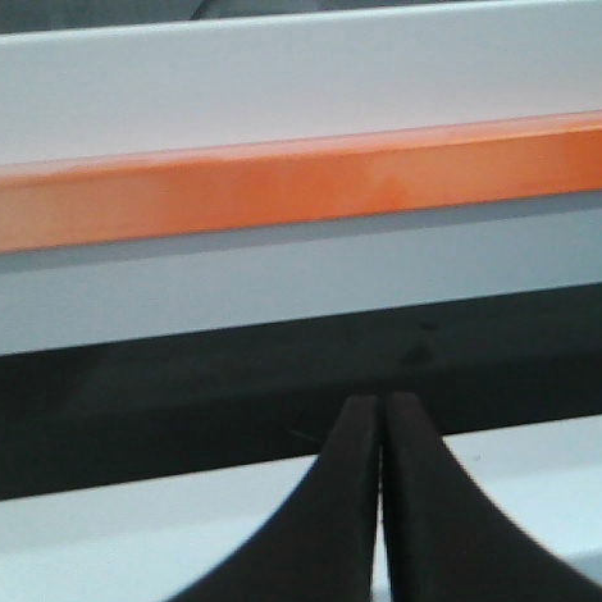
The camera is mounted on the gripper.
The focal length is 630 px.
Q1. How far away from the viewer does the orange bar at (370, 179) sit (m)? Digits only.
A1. 0.196

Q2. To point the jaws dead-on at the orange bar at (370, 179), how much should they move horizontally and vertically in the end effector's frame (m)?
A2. 0.002 to the left and 0.029 up

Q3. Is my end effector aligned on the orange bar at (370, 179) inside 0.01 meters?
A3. No

